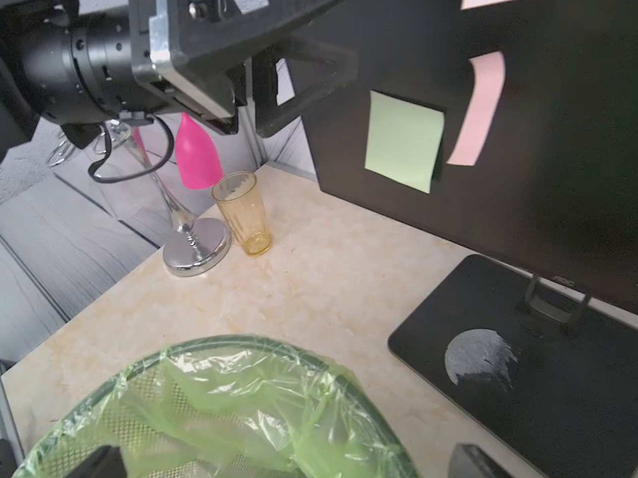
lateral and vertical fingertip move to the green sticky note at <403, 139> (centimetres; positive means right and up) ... [10.1, 3.6]
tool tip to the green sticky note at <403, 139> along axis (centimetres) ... 25.8
